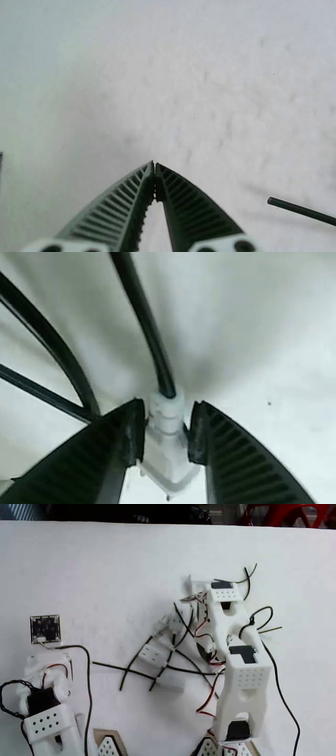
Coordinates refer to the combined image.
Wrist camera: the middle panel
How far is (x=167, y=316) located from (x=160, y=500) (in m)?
0.121

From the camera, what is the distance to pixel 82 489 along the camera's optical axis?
0.095 metres

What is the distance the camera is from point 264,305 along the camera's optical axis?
97mm

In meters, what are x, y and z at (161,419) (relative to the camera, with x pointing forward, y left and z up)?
(0.126, 0.002, -0.012)

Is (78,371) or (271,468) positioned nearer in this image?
(271,468)

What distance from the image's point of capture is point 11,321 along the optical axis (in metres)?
0.125

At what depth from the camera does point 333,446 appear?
0.133 metres

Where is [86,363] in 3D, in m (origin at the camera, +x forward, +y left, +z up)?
(0.132, 0.026, 0.005)

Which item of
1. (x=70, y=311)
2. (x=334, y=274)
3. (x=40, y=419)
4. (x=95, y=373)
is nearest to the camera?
(x=334, y=274)

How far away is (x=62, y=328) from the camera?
4.80 inches

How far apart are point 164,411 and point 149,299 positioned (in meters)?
0.035

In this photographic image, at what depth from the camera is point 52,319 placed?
120mm

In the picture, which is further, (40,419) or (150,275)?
(40,419)

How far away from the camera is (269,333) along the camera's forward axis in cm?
10.3

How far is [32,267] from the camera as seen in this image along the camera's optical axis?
0.347 ft

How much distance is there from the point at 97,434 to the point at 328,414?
0.066 metres
